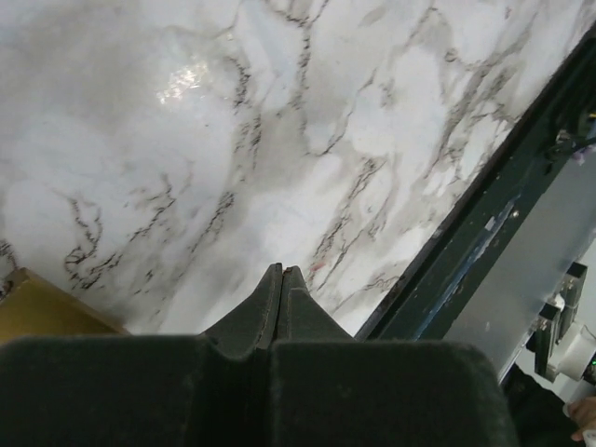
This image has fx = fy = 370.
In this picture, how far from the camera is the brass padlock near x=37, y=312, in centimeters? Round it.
It's roughly 11 cm from the lens.
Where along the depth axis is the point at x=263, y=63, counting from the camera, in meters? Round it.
0.15 m from the camera.
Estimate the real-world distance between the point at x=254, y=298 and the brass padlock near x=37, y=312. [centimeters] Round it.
7 cm or so.
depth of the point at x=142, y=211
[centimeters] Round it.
It's about 14 cm away.
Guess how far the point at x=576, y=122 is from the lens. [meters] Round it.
Close to 0.40 m.
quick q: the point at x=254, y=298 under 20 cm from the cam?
yes
